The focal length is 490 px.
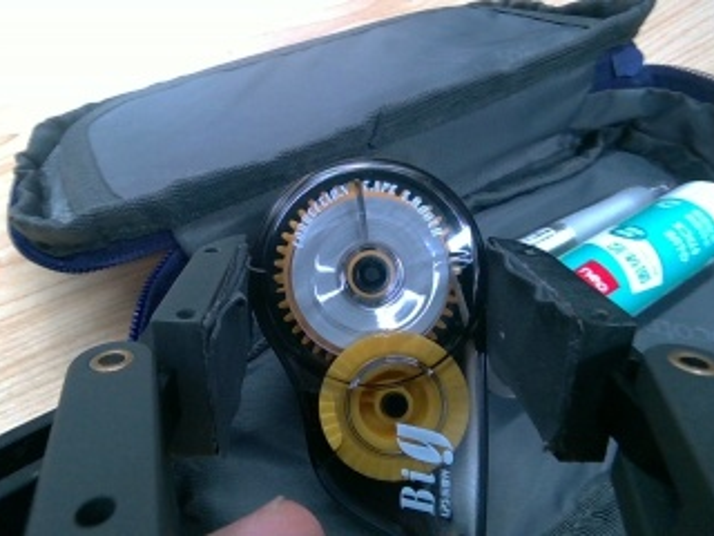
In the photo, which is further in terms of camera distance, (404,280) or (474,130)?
(474,130)

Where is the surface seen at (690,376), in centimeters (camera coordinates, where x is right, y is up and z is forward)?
(4.4, -1.4, 6.7)

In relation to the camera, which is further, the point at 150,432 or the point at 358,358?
the point at 358,358

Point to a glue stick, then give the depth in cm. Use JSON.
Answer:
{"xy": [654, 244], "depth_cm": 14.3}

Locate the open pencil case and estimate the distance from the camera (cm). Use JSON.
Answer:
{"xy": [315, 123], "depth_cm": 13.8}

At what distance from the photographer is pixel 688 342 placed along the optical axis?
151 mm

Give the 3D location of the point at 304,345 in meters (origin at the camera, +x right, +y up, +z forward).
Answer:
(-0.011, -0.015, 0.095)

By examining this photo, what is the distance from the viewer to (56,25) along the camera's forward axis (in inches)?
8.75

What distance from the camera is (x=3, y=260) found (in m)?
0.15

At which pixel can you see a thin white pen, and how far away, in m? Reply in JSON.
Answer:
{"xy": [587, 219], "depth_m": 0.163}

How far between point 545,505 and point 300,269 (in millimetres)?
84

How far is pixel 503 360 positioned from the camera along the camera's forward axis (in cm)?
9.4

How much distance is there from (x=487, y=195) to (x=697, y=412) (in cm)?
12.2

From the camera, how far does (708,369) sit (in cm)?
6.9

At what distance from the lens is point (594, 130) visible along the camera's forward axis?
0.19 m

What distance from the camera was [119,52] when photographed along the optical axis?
215 millimetres

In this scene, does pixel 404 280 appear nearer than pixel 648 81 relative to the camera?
Yes

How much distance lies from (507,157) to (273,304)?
0.381ft

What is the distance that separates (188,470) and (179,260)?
0.169 feet

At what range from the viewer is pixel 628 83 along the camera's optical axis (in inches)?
7.04
